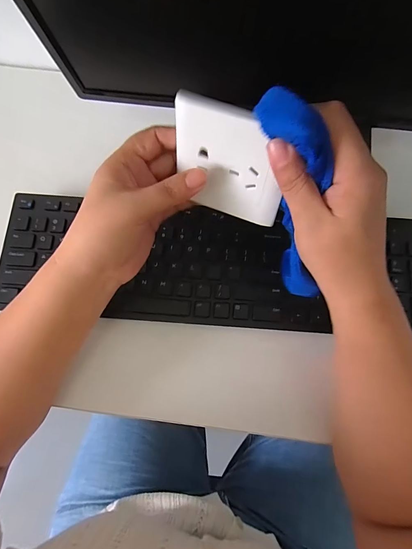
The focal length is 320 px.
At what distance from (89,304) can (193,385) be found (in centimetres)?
14.3

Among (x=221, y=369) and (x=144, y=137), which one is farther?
(x=221, y=369)

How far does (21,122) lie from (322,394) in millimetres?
547

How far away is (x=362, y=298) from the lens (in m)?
0.210

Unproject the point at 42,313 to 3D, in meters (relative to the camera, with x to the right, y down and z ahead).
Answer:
(-0.120, 0.029, 0.237)

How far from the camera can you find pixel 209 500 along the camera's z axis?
1.345 feet

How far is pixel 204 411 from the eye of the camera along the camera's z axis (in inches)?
12.89

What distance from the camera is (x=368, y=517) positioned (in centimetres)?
25.7

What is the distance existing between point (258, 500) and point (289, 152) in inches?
19.70

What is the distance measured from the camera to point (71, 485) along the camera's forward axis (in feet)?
1.561

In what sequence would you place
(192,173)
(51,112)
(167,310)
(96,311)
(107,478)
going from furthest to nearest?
(51,112), (107,478), (167,310), (96,311), (192,173)

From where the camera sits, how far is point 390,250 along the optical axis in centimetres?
33.2

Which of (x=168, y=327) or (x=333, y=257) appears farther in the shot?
(x=168, y=327)

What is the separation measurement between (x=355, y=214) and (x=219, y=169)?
0.100m

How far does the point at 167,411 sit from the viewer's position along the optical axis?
32.1 cm

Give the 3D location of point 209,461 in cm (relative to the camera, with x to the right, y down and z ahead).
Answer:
(0.5, 32.3, 56.6)

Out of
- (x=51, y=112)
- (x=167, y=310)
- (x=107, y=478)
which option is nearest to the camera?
(x=167, y=310)

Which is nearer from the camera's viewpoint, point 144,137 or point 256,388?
point 144,137

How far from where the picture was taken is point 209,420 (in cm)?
32.5

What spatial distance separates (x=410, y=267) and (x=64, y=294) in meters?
0.323

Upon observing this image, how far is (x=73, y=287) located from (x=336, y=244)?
180 millimetres

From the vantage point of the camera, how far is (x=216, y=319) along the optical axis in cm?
31.8

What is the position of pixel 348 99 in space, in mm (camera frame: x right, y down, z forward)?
(197, -243, 441)
